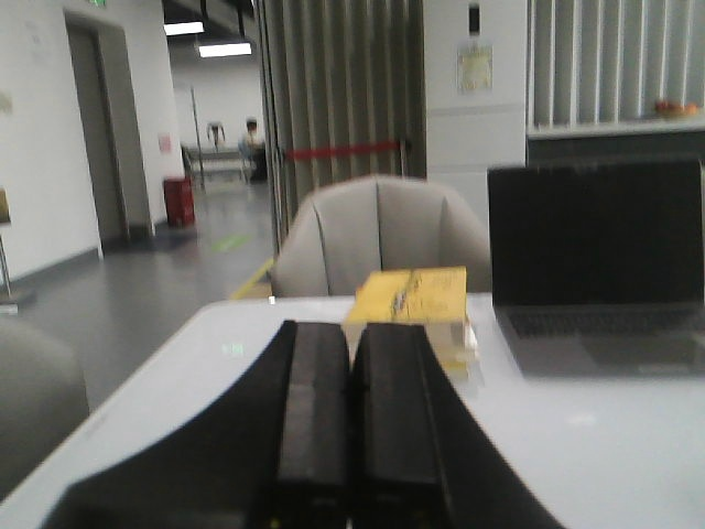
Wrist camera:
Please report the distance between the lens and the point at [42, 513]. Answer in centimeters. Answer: 43.8
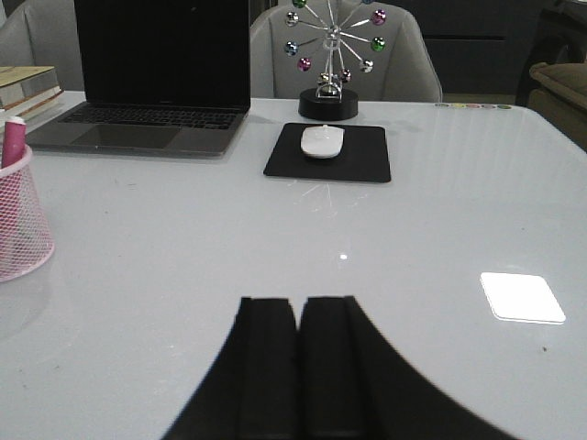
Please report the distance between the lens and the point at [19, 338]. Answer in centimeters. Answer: 33.7
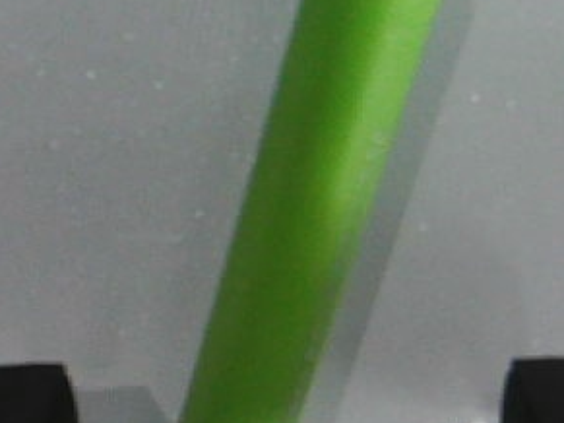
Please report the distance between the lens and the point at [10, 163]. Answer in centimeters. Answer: 13.5
